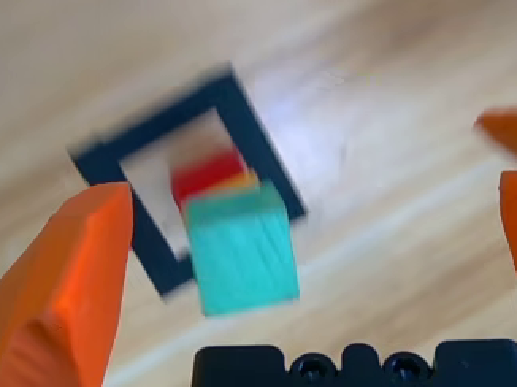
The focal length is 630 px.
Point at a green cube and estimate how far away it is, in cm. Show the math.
Pixel: (240, 232)
Endpoints: (193, 257), (291, 240)
Span in the image = sqrt((291 - 193)^2 + (257 - 240)^2) = 99 px
Actual span ≈ 4.5 cm
Distance from the camera = focal length * actual span / span in the image = 630 * 4.5 / 99 = 28.6 cm
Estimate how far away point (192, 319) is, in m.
0.382
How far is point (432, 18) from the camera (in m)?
0.365
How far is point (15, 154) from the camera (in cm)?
34.1
